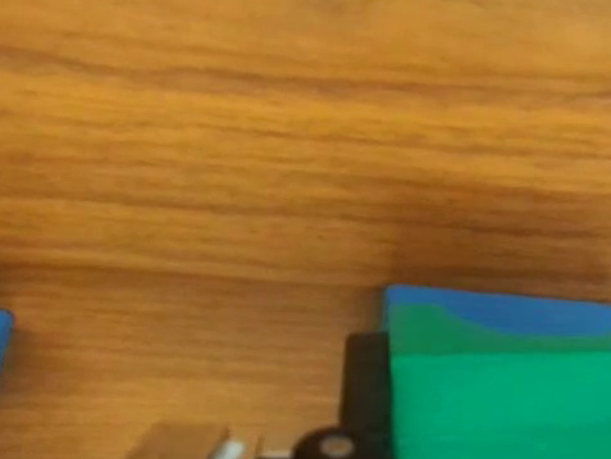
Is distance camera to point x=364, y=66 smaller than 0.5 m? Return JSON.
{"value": true}
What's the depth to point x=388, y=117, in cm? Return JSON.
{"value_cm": 21.6}
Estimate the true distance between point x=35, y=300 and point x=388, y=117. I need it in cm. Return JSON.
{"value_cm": 9.6}
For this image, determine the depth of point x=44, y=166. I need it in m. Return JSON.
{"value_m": 0.227}
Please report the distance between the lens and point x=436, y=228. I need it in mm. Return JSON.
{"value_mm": 222}
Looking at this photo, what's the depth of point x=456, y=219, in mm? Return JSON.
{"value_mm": 221}
